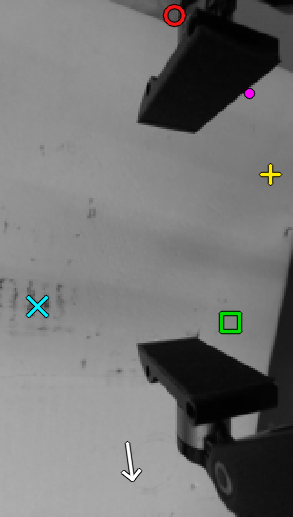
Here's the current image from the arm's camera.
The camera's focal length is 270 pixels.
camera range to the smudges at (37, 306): 21 cm
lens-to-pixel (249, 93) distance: 24 cm
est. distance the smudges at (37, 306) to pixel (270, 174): 24 cm
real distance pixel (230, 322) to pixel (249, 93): 21 cm
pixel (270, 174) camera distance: 25 cm
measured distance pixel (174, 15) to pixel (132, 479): 41 cm
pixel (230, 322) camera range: 25 cm
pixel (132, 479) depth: 24 cm
